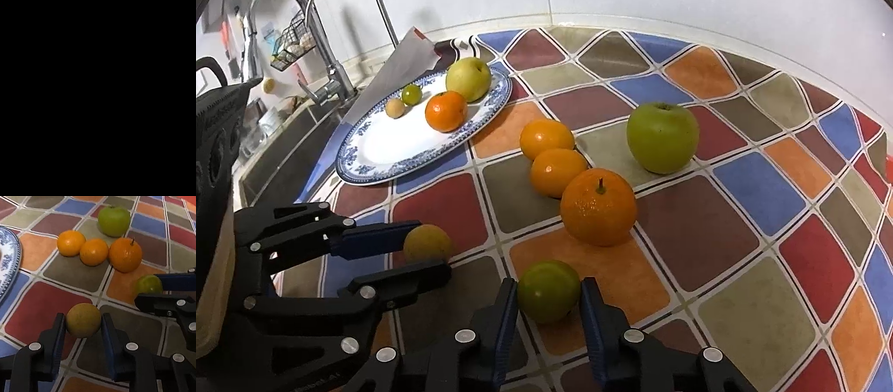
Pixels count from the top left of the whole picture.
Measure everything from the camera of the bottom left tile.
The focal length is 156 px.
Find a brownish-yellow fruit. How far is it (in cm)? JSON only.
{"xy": [82, 320], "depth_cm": 11.1}
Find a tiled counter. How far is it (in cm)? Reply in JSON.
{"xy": [43, 321], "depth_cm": 14.1}
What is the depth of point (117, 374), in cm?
6.6
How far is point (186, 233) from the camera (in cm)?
26.3
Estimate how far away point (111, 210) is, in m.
0.204
